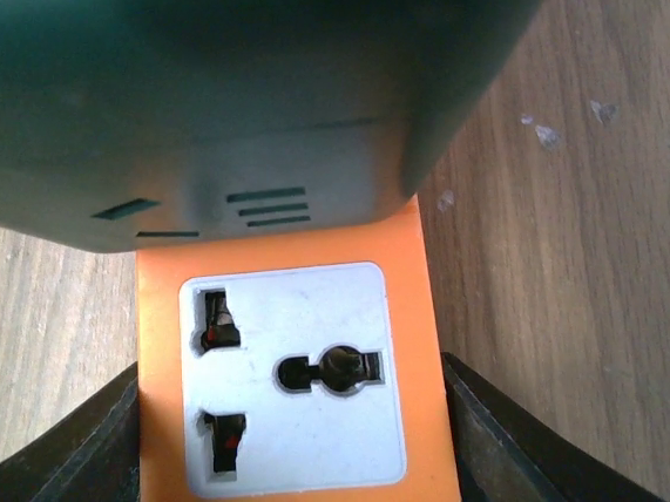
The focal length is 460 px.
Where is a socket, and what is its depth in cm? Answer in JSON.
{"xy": [306, 387], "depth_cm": 7.9}
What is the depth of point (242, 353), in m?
0.08
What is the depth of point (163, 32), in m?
0.03
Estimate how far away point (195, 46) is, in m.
0.03
